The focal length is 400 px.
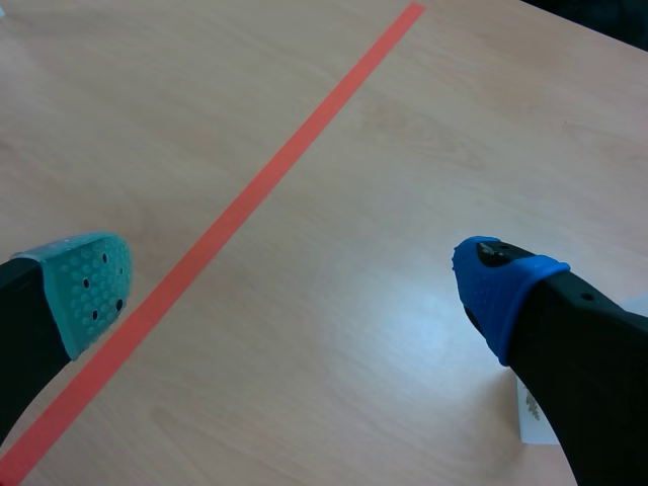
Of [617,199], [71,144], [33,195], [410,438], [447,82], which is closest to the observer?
[410,438]

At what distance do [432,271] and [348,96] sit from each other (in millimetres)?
204

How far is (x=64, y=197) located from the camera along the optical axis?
0.33m

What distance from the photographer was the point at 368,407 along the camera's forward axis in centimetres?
28.3

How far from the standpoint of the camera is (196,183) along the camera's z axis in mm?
348

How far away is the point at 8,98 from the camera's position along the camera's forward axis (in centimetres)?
37.3

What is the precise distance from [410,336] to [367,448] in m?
0.09

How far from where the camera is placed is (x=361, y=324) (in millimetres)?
309

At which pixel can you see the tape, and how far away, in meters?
[254, 203], 0.345 meters

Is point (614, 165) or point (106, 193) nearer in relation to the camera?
point (106, 193)

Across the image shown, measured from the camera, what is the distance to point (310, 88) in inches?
16.22

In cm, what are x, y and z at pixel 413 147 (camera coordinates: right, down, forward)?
(8.2, -9.2, 39.1)

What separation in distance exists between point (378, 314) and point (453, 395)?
8.1cm

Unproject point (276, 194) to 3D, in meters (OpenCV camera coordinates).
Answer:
(-0.047, -0.041, 0.351)

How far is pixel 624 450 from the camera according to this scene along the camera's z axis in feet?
0.21

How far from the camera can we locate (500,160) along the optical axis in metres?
0.40

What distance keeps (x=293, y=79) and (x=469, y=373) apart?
328 mm

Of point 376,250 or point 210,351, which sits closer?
point 210,351
